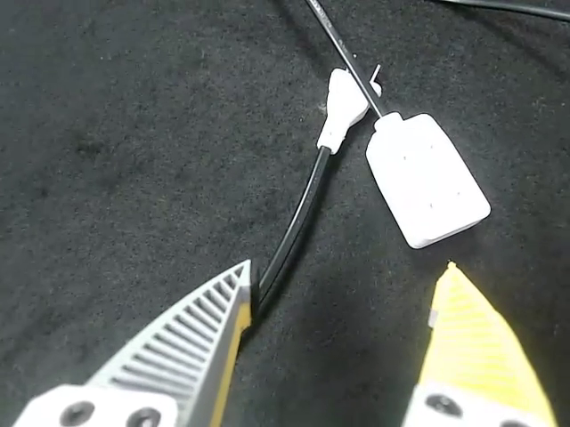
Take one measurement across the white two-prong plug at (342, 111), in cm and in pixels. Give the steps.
True size ≈ 1.7 cm
Opposite edges: (327, 109), (363, 116)
Apparent size = √((363 − 327)² + (116 − 109)²) = 37 px
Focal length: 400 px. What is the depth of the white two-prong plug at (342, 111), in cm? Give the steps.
Distance from the camera = focal length × true size / apparent size = 400 × 1.7 / 37 = 18.4 cm
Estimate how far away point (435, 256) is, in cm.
16.6
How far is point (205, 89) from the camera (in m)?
0.202
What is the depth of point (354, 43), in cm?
20.7
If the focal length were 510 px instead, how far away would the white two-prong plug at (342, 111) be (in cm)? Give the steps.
Distance from the camera = focal length × true size / apparent size = 510 × 1.7 / 37 = 23.4 cm
